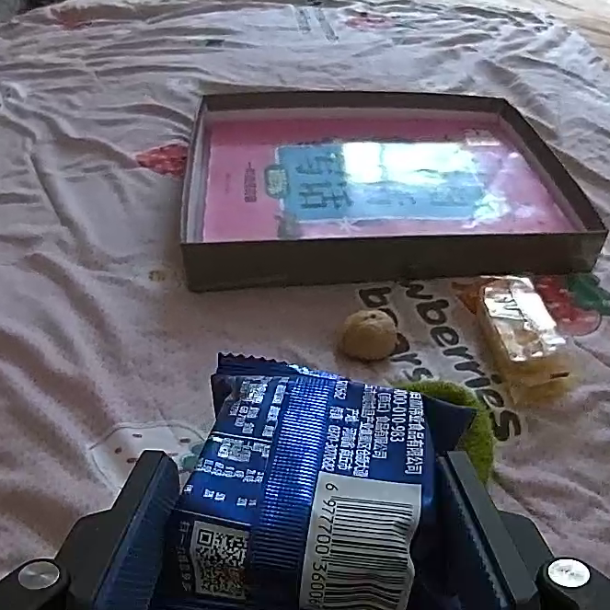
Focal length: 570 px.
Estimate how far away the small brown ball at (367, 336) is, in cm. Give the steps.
Physical size ≈ 3.6 cm
Edges: (337, 336), (399, 336)
Size in the image = 399 − 337 = 62 px
Distance = focal length × physical size / size in the image = 570 × 3.6 / 62 = 33.1 cm
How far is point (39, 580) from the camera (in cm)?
7.1
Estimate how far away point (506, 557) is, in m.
0.081
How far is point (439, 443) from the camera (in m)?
0.126
